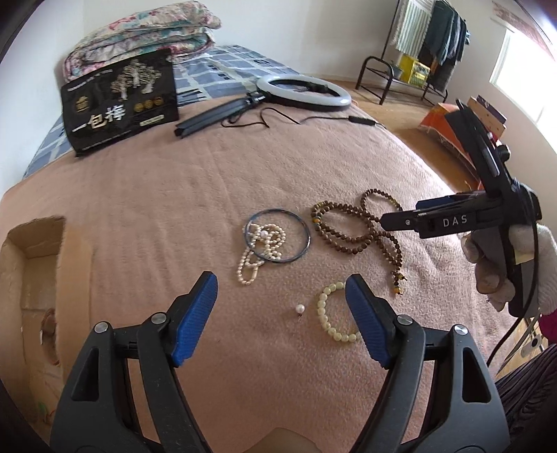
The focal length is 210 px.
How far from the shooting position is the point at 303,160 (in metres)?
0.317

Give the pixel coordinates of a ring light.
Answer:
(303, 92)

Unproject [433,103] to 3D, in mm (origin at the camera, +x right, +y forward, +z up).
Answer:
(2198, 2129, 1654)

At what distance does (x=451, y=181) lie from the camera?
971 mm

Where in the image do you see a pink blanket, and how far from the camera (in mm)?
(174,209), 235 mm

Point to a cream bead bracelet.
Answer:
(331, 317)

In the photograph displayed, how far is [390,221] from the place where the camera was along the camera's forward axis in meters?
0.193

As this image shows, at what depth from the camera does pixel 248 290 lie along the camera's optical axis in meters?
0.192

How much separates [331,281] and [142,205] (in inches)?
9.44

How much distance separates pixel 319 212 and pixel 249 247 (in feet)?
0.302

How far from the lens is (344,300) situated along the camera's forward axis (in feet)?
0.644

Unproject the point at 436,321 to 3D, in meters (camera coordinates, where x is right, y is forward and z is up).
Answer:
(0.190, 0.185, -0.122)

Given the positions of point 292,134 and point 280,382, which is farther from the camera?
point 292,134

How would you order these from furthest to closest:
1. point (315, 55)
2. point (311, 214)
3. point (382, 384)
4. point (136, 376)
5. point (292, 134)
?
1. point (315, 55)
2. point (292, 134)
3. point (311, 214)
4. point (382, 384)
5. point (136, 376)

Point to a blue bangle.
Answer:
(299, 240)

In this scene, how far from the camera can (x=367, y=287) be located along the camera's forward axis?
0.096 meters

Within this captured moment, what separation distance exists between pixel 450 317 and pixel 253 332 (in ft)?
0.811

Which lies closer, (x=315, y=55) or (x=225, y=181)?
(x=225, y=181)

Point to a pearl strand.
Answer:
(259, 249)

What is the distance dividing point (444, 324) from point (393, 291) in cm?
9.6

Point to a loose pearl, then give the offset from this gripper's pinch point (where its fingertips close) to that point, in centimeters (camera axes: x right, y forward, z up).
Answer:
[300, 308], offset (2.0, 5.2, -4.6)

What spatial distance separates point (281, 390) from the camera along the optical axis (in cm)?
13.9

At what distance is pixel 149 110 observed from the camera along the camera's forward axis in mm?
303
